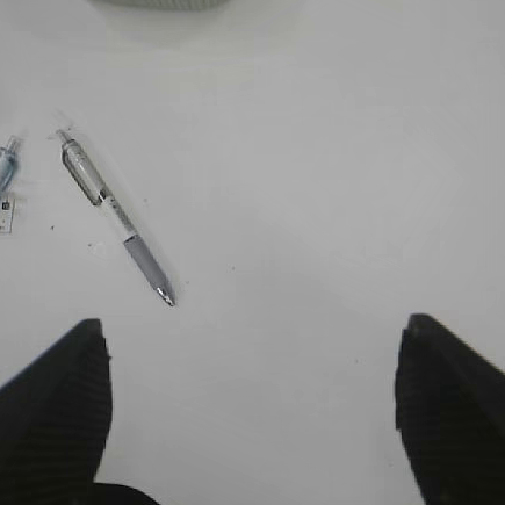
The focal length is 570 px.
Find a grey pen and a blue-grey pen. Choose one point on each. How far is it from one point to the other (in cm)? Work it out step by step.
Grey pen: at (77, 163), depth ≈ 40.4 cm
Blue-grey pen: at (2, 171), depth ≈ 41.0 cm
Gap in the image plane ≈ 5.5 cm
Depth gap = 41.0 − 40.4 = 0.6 cm
Total distance = √(gap in the image plane² + depth gap²) = √(5.5² + 0.6²) = 5.5 cm
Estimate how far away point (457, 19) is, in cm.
42.6
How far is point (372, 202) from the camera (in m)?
0.409
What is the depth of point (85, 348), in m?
0.103
